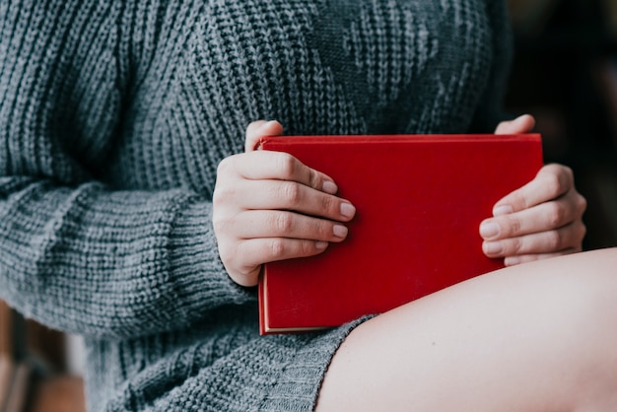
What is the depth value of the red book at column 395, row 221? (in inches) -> about 28.8 inches
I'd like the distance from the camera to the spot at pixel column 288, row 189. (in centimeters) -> about 70.4 centimeters
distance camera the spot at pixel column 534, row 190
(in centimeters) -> about 75.5 centimeters
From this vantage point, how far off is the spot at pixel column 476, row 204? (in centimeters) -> about 74.8 centimeters
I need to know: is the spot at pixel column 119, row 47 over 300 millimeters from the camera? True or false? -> true
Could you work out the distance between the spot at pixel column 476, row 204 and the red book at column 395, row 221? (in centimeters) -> about 6.3 centimeters
